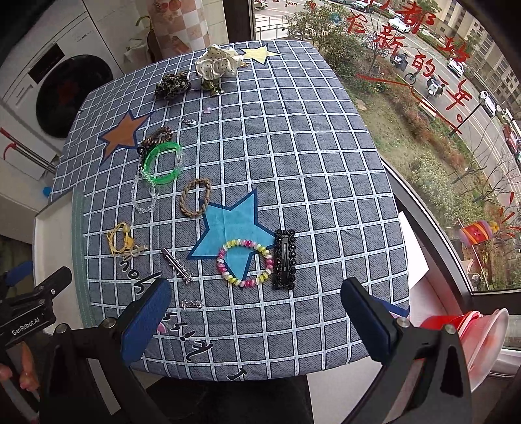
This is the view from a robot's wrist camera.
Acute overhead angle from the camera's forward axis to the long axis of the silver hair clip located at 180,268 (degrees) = 42°
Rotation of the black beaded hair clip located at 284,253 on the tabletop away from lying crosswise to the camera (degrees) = 88°
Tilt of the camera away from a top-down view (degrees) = 17°
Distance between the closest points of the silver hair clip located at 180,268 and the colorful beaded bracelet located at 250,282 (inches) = 1.5 inches
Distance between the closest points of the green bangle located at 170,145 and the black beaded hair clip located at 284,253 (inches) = 6.9 inches
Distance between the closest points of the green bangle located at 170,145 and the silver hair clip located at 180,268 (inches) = 4.1 inches
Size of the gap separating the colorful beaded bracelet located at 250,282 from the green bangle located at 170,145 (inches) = 5.4 inches
